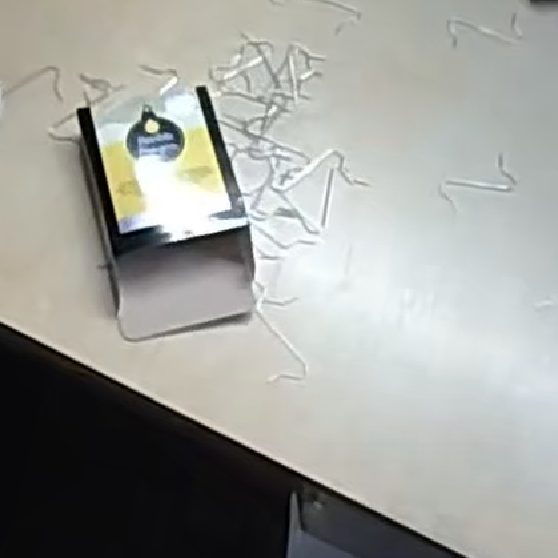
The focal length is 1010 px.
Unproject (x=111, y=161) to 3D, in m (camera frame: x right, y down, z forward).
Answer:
(-0.068, -0.047, 0.407)

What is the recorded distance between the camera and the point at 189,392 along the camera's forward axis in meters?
0.393

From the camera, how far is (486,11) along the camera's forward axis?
1.573ft

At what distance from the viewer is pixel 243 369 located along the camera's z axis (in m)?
0.399

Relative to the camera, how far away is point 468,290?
421 millimetres

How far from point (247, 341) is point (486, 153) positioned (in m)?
0.140

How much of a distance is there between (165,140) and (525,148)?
162mm

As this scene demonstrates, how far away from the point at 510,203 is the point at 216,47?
0.499ft

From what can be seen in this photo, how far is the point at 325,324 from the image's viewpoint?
1.343ft

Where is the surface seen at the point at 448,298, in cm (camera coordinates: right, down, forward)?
(7.1, 0.8, 41.8)

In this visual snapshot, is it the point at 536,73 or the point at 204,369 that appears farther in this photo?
the point at 536,73

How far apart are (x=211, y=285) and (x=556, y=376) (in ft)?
0.475

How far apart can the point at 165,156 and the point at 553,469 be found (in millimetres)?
198

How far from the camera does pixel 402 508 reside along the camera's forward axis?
383 mm

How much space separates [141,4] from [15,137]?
9.3 centimetres

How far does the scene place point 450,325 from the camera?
1.356 feet

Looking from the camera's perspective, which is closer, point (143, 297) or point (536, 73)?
point (143, 297)

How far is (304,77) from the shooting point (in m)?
0.458

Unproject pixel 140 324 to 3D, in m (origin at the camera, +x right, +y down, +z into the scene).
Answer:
(-0.055, 0.018, 0.401)

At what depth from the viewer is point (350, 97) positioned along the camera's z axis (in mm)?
455
